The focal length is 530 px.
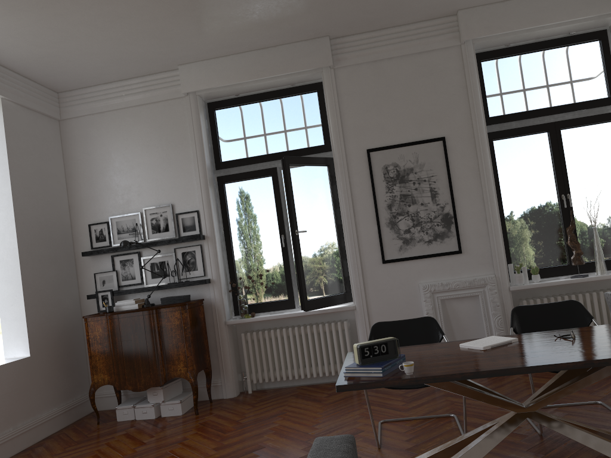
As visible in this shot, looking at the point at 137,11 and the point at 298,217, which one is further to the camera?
the point at 298,217

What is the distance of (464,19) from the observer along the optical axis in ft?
19.0

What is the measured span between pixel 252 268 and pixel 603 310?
4.01 meters

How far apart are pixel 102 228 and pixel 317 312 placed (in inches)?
112

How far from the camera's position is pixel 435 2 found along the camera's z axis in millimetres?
5555

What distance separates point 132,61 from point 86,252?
2.31m

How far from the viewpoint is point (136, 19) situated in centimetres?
508

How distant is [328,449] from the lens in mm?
2304

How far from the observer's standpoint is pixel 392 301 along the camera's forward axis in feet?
19.7

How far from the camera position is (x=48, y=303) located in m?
5.96

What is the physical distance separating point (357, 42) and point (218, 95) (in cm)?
180

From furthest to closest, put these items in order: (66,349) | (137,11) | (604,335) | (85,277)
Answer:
(85,277)
(66,349)
(137,11)
(604,335)

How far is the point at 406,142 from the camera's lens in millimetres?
6014

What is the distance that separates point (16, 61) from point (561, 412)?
6235mm

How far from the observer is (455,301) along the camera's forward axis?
19.3 ft

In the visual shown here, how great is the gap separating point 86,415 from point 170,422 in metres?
1.47

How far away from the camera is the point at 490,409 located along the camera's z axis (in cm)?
455

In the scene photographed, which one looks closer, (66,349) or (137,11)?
(137,11)

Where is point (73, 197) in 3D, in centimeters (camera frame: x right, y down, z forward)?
(-290, -54, 661)

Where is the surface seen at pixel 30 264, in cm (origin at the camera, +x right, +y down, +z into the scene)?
(-299, 26, 576)

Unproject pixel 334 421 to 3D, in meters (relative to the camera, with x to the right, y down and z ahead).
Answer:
(0.26, 1.65, 4.80)

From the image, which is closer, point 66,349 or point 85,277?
point 66,349

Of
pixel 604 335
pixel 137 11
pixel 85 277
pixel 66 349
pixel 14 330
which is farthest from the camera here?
pixel 85 277
